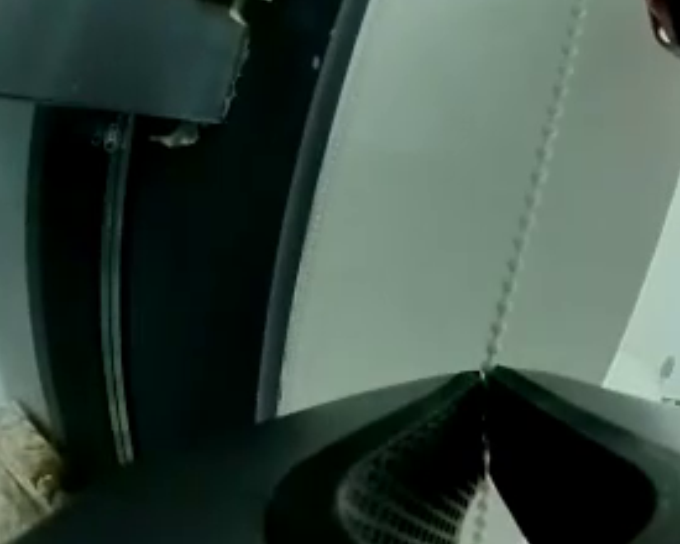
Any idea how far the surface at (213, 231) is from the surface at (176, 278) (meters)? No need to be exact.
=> 0.05 m
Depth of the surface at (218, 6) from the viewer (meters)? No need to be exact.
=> 0.19 m
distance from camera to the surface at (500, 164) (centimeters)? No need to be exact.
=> 21 cm
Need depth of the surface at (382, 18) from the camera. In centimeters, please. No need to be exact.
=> 21 cm
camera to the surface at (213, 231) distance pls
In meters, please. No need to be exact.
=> 0.26 m
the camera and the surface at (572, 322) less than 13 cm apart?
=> no
